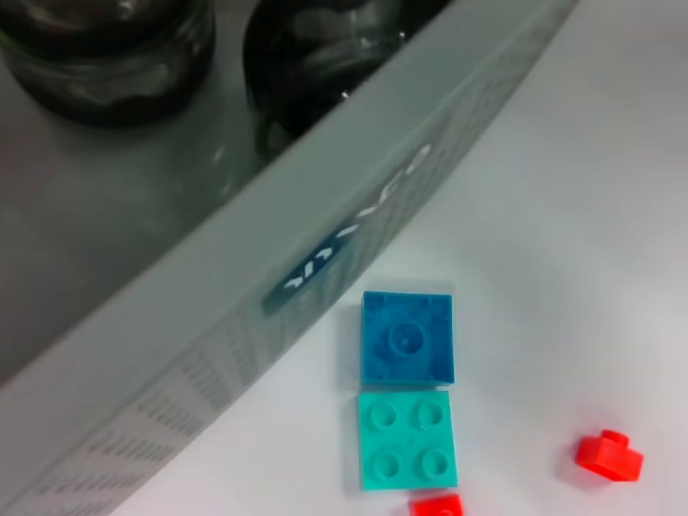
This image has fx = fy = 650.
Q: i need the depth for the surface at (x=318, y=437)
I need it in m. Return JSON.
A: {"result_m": 0.225}
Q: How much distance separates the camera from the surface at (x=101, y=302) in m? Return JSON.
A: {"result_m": 0.228}
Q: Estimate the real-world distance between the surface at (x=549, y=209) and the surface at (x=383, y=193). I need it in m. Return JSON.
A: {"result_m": 0.138}
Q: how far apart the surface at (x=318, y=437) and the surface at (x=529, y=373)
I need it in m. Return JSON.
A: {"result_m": 0.080}
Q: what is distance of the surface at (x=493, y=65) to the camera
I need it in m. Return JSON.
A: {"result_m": 0.095}
